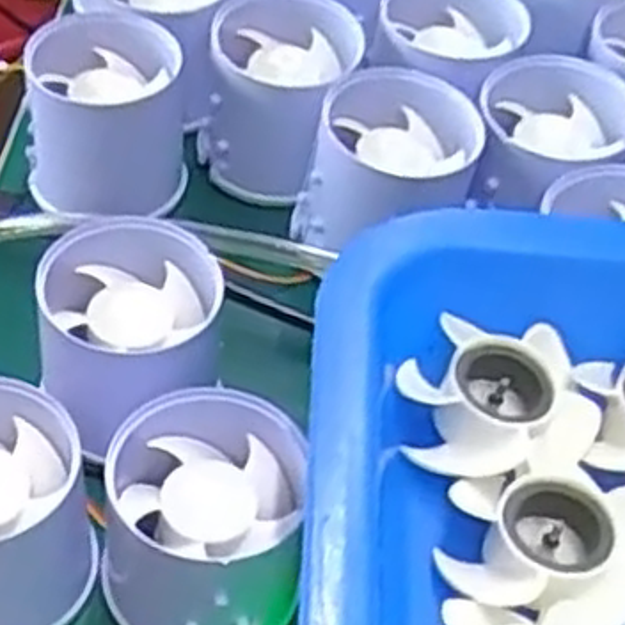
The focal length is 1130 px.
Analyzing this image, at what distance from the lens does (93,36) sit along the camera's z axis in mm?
401

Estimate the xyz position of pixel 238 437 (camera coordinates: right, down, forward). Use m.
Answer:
(-0.019, 0.033, 0.297)

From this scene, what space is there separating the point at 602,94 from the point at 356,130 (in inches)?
3.31

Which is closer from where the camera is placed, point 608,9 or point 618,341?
point 618,341

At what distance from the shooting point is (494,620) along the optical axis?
8.75 inches

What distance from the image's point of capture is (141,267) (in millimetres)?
337

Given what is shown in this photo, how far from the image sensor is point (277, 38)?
0.416 metres

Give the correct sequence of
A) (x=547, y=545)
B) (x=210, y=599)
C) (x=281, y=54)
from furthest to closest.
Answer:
1. (x=281, y=54)
2. (x=210, y=599)
3. (x=547, y=545)

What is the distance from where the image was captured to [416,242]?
10.82 inches

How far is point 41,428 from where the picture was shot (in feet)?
0.951

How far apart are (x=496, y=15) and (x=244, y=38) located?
0.296 ft

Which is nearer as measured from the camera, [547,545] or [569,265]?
[547,545]

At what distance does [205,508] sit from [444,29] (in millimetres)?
220

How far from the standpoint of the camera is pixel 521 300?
0.275m

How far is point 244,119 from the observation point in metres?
0.398

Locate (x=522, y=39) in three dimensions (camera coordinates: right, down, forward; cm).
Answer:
(7.1, -9.2, 41.1)

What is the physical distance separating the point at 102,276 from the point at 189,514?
0.278 ft

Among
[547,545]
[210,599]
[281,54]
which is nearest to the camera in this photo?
[547,545]

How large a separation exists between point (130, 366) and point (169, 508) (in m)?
0.040

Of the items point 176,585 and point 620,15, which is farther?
point 620,15

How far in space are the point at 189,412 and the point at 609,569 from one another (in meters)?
0.115

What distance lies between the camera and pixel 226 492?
11.31 inches

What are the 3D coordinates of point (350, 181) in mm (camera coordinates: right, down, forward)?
(12, -40, 367)
